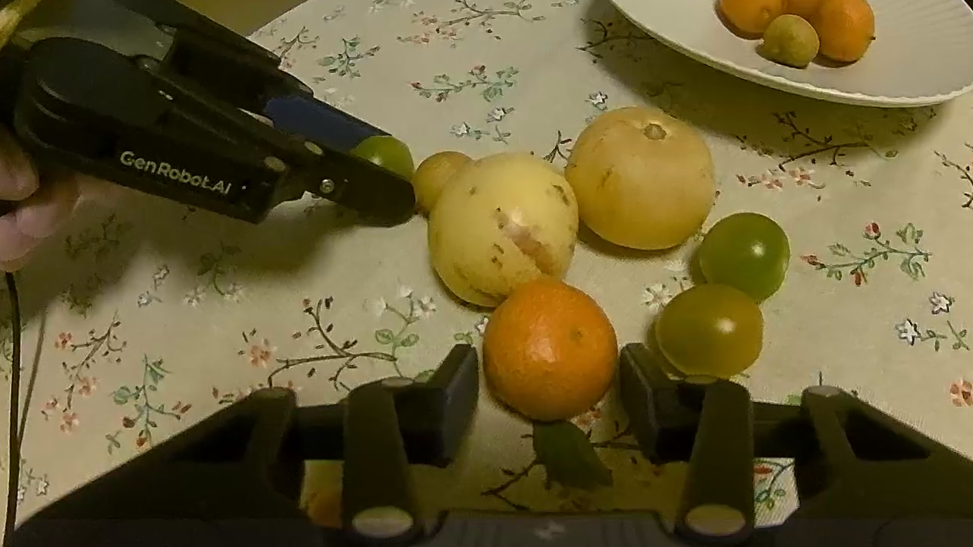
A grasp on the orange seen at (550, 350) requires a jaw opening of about 4 centimeters.
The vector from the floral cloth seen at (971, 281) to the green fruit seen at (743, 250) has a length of 10 centimeters.
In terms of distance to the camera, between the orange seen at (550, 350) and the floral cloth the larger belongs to the floral cloth.
